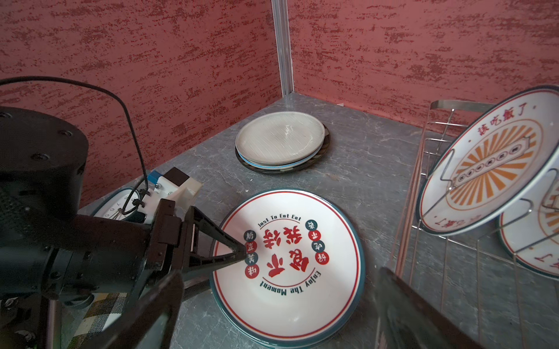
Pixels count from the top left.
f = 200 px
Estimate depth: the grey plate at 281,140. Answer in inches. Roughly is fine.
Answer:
18
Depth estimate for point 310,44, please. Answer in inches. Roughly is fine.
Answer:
24
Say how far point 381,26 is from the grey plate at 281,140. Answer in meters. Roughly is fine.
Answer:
0.33
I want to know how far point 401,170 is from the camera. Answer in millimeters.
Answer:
380
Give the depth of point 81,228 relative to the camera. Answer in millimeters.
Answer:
159
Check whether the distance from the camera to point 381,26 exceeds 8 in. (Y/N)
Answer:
Y
